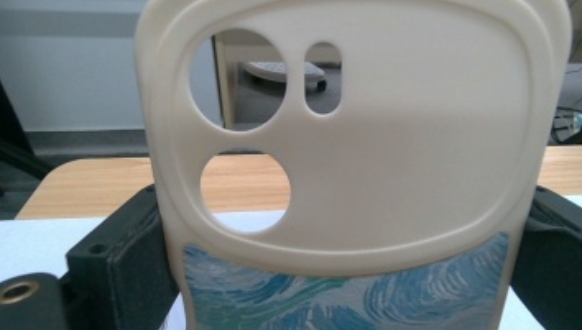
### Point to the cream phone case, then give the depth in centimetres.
(349, 166), 6.9 centimeters

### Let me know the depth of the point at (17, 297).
About 6.1 centimeters.

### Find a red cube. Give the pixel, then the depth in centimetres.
I don't see a red cube.

